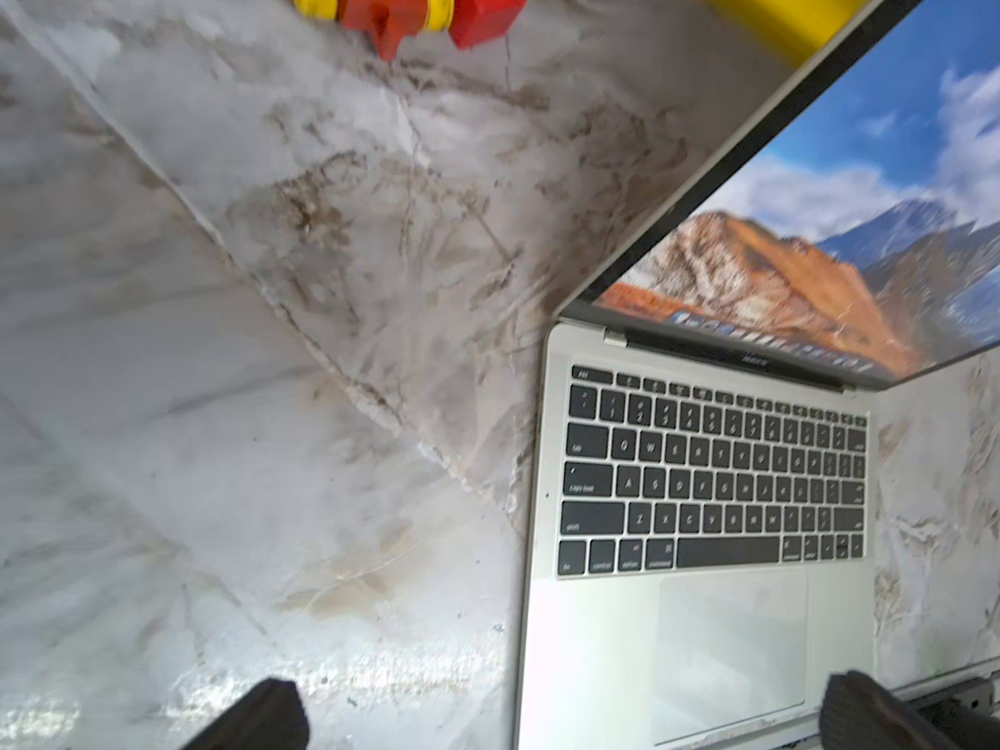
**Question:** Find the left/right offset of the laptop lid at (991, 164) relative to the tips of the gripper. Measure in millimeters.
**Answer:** Right 156 mm.

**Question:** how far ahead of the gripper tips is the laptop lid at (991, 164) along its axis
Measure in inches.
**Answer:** 5.9 in.

